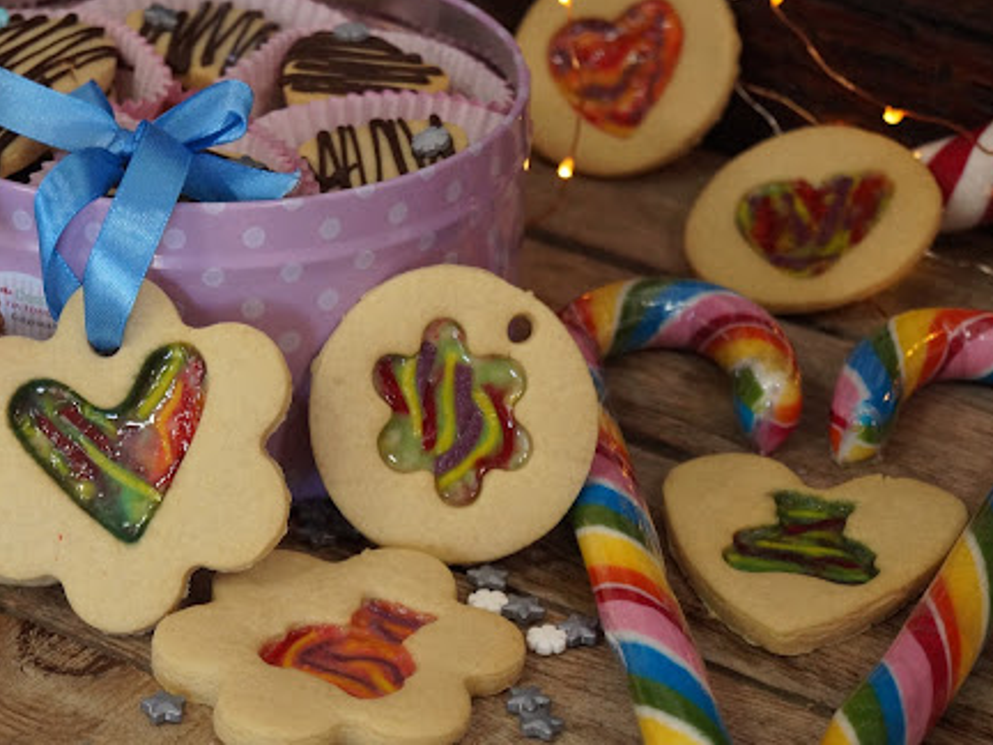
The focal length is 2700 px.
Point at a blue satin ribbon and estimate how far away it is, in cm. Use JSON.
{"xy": [134, 175], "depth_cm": 63.5}
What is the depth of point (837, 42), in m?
0.835
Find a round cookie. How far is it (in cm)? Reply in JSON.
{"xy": [426, 405], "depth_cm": 66.1}
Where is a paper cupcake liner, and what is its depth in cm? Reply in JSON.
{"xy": [410, 42], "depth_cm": 75.6}
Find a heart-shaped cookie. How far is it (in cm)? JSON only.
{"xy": [803, 548], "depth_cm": 65.9}
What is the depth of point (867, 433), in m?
0.707
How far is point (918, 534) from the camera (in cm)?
66.1
